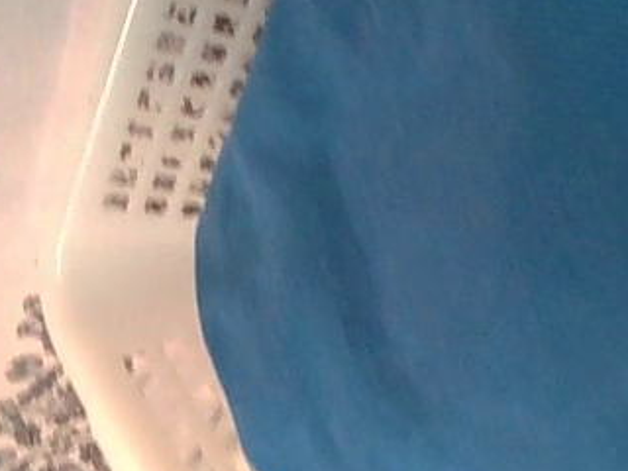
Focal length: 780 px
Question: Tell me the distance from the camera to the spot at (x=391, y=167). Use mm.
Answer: 156 millimeters.

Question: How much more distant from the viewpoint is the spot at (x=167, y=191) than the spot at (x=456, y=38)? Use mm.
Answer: 155 millimeters.

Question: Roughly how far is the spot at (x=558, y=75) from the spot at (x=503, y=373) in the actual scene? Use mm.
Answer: 56 millimeters.

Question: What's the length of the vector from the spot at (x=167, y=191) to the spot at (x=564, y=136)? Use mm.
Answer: 190 millimeters.

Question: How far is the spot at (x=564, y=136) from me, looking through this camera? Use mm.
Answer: 131 millimeters.

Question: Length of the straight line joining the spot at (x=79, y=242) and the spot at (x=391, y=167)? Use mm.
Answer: 166 millimeters.

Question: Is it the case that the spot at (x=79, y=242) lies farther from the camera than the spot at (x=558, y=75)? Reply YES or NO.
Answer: YES.

